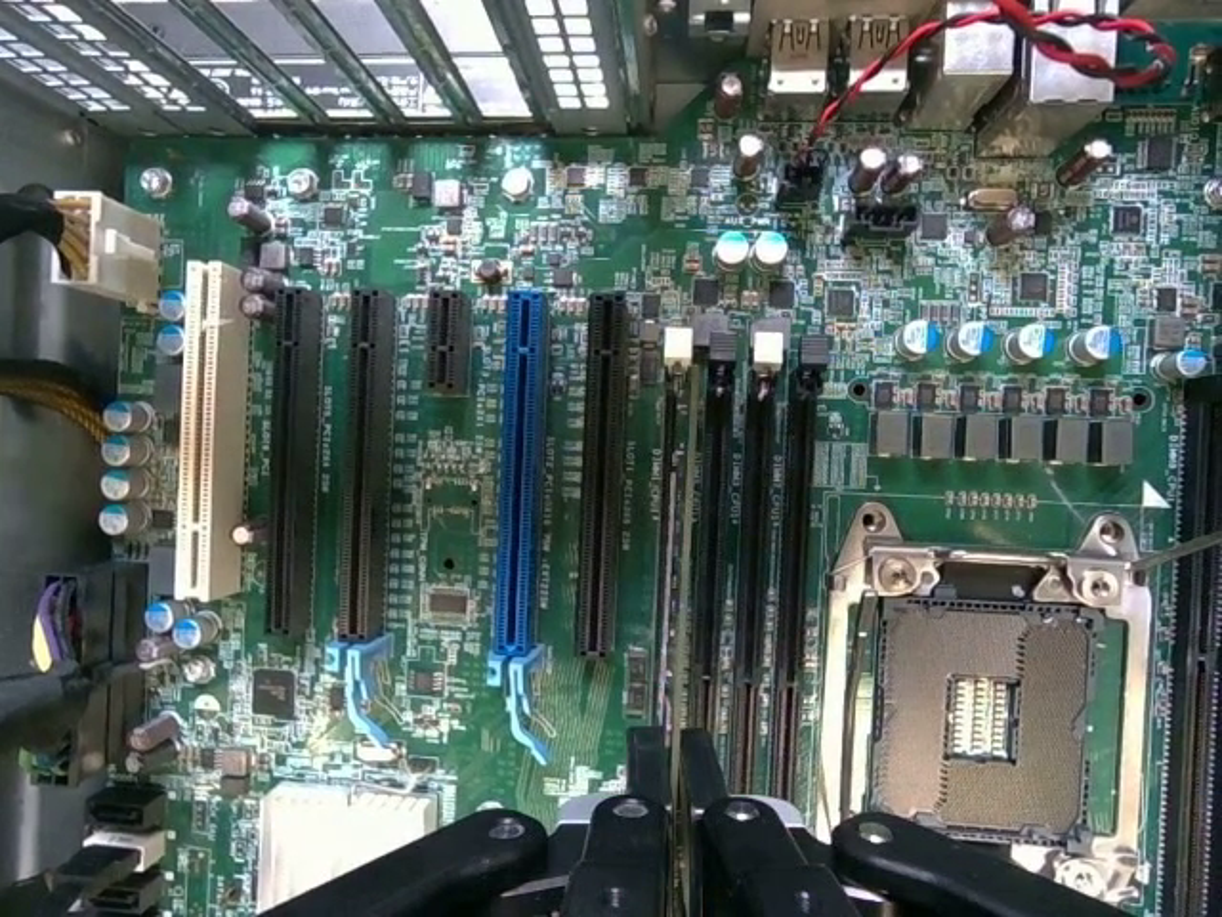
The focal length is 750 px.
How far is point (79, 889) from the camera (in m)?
0.187
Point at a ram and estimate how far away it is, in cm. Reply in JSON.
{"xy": [669, 575], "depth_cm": 19.1}
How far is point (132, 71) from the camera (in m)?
0.170
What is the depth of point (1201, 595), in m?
0.178
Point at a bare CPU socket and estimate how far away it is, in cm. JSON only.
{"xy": [993, 690], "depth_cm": 18.3}
